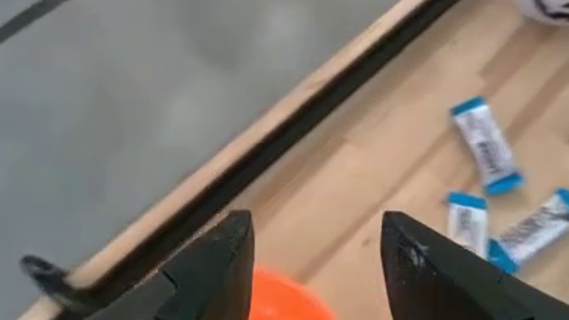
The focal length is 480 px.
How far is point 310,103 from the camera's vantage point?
45.1cm

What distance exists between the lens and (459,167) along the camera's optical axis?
0.431 metres

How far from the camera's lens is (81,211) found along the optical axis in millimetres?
1344

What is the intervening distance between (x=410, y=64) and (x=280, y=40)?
114.9cm

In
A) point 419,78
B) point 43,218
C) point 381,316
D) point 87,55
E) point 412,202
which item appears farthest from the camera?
point 87,55

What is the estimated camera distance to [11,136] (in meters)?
1.454

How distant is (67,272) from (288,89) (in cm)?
116.1

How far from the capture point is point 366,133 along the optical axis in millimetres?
448

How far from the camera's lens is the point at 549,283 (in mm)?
385

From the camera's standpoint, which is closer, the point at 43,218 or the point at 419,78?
the point at 419,78

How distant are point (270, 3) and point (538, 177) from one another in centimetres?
137.6

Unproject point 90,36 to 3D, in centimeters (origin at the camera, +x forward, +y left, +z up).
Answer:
(161.4, 66.4, 42.5)

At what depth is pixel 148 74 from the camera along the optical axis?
153.7cm

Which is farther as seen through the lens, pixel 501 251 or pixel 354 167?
pixel 354 167

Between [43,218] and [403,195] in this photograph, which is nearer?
[403,195]

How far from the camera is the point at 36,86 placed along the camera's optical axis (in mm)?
1533

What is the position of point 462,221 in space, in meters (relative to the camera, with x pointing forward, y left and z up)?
(0.400, -0.148, -0.051)

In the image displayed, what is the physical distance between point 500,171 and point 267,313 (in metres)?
0.246

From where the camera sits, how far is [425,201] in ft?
1.371

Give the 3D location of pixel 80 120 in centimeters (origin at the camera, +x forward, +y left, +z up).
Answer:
(147.3, 63.6, 12.5)

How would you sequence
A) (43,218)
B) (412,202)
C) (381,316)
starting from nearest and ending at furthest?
(381,316), (412,202), (43,218)

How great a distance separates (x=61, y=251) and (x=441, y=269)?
4.584ft

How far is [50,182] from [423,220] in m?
1.262
